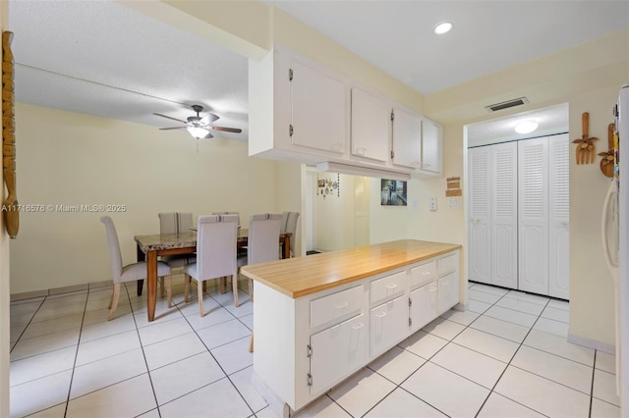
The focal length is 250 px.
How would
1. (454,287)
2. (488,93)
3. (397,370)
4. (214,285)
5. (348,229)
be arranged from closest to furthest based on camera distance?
1. (397,370)
2. (488,93)
3. (454,287)
4. (214,285)
5. (348,229)

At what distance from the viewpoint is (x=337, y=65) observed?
1.83 meters

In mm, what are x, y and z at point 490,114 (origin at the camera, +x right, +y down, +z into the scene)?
(1784, -959, 2537)

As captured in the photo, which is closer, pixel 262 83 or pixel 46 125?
pixel 262 83

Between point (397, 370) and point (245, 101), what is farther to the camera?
point (245, 101)

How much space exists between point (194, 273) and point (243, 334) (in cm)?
96

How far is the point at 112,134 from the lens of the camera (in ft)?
12.0

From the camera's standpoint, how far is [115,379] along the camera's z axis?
167cm

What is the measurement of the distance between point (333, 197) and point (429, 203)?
3.12 metres

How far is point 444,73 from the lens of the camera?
7.16ft

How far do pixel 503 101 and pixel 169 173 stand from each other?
14.9 ft

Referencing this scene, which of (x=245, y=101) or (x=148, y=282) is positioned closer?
(x=148, y=282)

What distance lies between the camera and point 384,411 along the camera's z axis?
1.40 meters

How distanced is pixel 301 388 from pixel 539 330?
2381 mm

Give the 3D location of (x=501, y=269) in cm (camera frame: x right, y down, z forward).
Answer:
(259, 84, 347)

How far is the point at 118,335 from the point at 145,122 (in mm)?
3004

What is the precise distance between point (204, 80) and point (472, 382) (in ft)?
11.0

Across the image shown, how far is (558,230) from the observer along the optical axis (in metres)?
3.03

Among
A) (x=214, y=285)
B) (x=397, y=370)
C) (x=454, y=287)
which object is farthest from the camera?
(x=214, y=285)

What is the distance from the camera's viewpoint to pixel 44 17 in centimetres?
167

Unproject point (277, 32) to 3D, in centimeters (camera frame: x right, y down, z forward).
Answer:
(-22, -106, 151)

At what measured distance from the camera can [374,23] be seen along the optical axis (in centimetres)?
161

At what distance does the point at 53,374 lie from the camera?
5.63 ft
